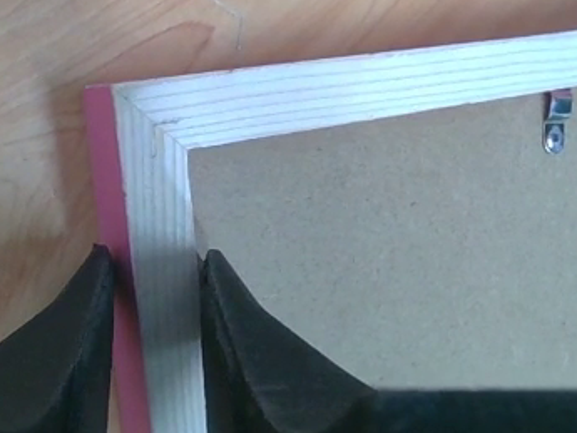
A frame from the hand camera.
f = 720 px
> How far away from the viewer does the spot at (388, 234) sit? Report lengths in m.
Approx. 0.184 m
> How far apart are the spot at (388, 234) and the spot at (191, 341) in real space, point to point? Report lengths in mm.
Approx. 60 mm
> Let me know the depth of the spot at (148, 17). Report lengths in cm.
Approx. 15.0 cm
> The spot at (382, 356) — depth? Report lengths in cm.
Approx. 18.8 cm
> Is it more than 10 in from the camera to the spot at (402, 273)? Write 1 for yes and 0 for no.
0
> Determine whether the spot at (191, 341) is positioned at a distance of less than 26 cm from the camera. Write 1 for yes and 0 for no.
1
